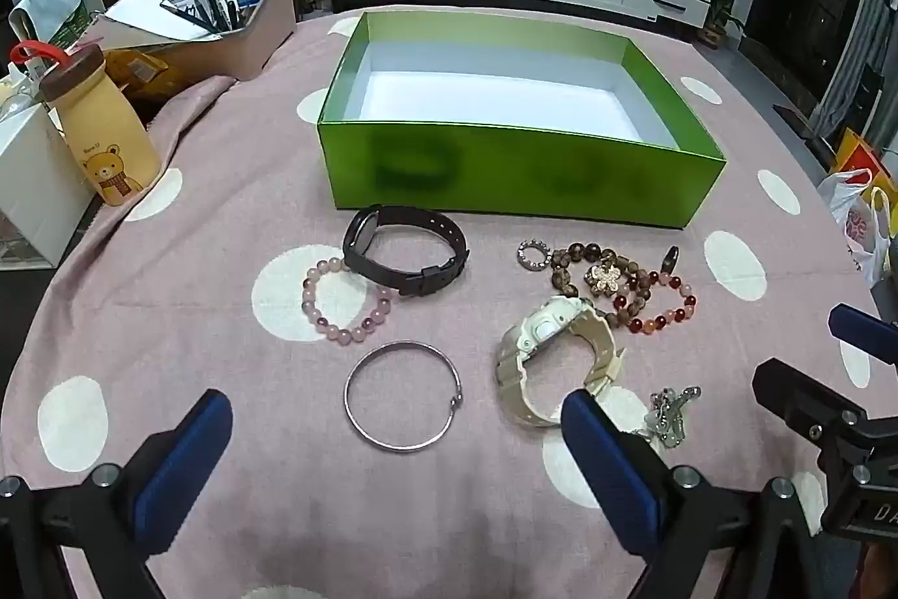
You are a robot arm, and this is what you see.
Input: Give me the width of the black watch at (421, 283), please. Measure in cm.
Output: 6.9 centimetres
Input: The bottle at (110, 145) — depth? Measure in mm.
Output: 256 millimetres
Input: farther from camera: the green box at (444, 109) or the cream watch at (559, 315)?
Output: The green box
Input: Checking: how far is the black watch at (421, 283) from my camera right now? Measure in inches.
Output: 8.8 inches
